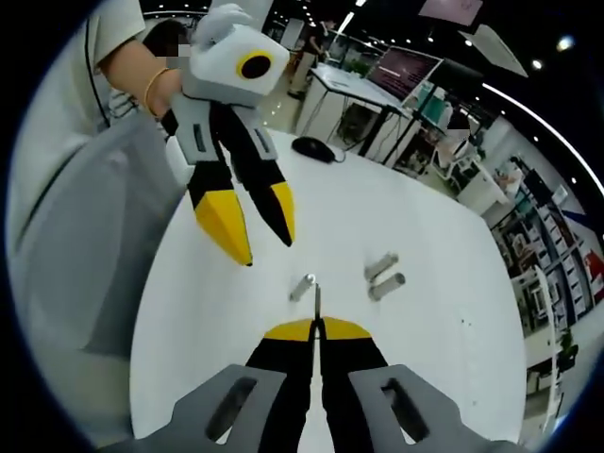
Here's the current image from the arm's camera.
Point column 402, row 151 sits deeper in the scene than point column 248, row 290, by 173.8 centimetres.
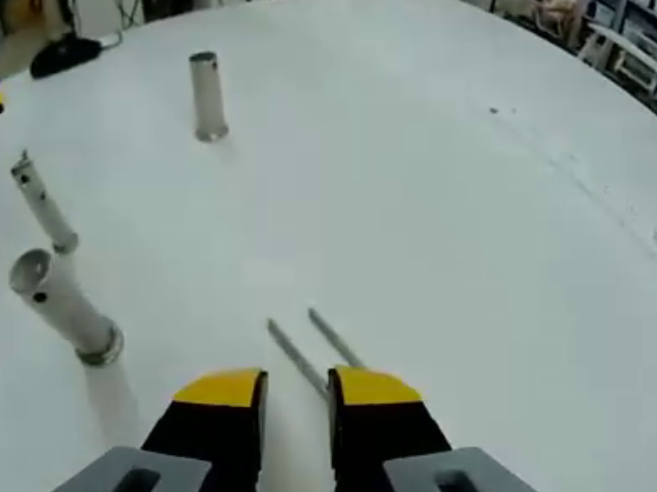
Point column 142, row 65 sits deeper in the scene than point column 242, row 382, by 22.5 centimetres.
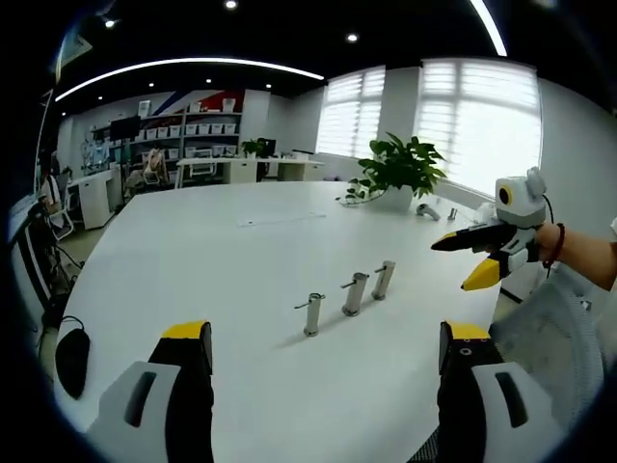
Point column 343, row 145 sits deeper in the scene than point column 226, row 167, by 68.9 centimetres.
